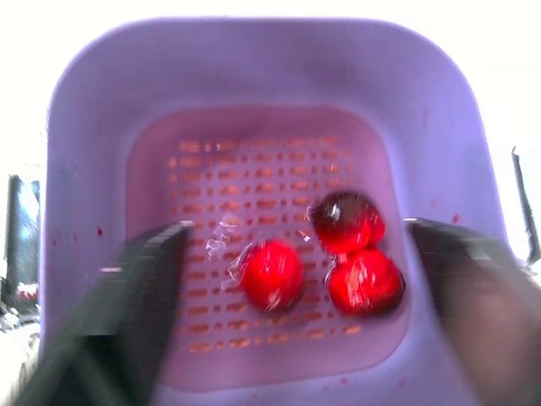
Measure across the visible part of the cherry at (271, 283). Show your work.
Physical size ≈ 3.1 cm
Edge pixels: (271, 240), (271, 310)
Size in the image = 310 − 240 = 70 px
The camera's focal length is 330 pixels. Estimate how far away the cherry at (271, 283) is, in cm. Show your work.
Distance = focal length × physical size ÷ size in the image = 330 × 3.1 ÷ 70 = 14.6 cm
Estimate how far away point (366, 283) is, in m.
0.145
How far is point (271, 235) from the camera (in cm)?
16.4
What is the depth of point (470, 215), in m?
0.127
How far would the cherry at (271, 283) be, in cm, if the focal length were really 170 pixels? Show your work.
Distance = focal length × physical size ÷ size in the image = 170 × 3.1 ÷ 70 = 7.5 cm
